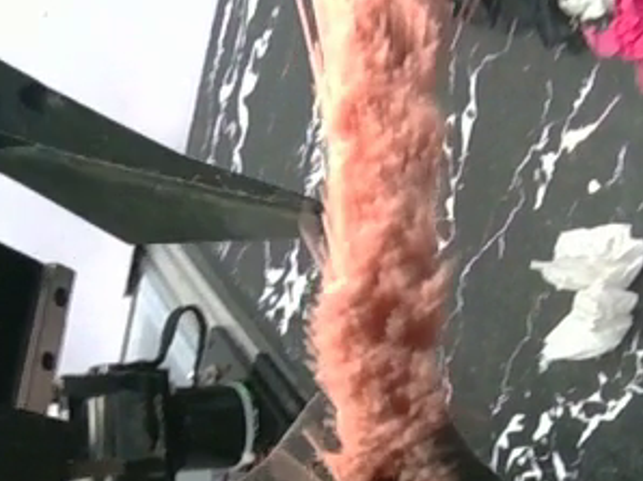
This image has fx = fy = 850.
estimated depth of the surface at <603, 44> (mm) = 327
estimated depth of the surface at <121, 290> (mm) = 895
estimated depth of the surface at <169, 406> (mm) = 589
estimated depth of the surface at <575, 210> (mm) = 373
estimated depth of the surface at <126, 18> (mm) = 771
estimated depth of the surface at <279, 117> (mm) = 636
